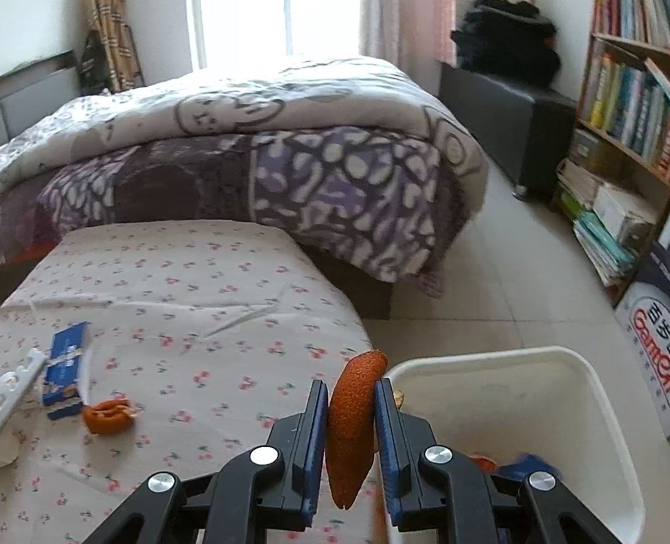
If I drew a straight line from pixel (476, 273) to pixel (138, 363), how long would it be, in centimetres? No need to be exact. 72cm.
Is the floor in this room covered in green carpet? No, it has pale tiles
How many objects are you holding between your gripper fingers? One
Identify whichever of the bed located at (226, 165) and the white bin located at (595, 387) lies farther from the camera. The bed.
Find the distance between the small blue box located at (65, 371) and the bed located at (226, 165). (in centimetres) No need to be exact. 35cm.
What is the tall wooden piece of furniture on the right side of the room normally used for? Storing books
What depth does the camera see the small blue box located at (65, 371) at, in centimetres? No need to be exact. 25cm.
